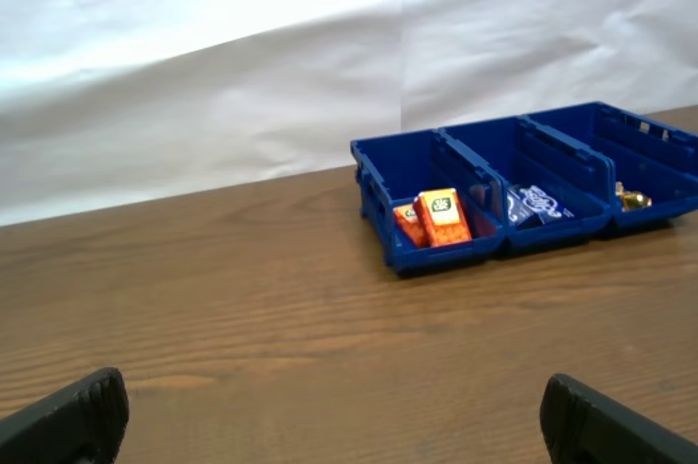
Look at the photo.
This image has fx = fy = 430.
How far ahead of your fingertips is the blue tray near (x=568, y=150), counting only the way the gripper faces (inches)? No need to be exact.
about 14 inches
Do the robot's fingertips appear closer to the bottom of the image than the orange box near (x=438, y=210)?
yes
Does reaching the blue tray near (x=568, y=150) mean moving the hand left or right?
right
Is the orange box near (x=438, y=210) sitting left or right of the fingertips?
right
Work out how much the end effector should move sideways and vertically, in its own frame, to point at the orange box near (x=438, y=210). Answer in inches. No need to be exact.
right: 3 inches, down: 3 inches
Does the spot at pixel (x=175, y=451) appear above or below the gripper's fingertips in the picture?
below
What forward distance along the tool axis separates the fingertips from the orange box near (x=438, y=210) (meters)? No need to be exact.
about 0.30 meters
